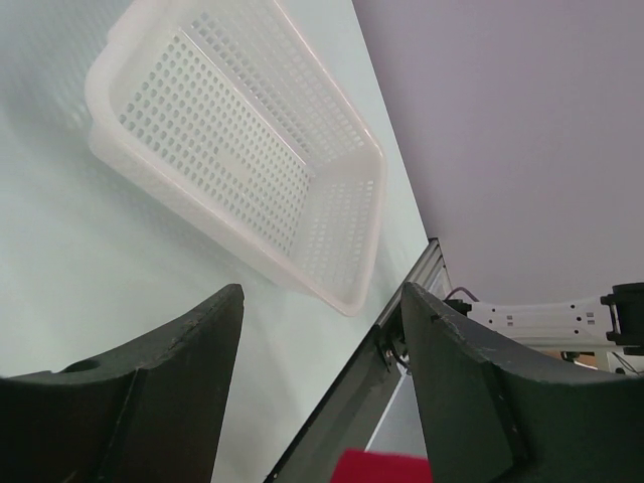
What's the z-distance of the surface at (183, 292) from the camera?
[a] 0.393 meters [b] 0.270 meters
a
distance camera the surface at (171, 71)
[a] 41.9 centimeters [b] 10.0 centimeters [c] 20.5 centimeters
a
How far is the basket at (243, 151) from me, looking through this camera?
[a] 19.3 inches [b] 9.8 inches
a
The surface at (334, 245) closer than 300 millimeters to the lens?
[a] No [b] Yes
a
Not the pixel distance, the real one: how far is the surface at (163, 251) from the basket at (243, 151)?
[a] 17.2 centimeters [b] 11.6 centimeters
a
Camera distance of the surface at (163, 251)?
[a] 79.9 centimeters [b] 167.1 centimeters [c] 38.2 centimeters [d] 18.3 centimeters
c
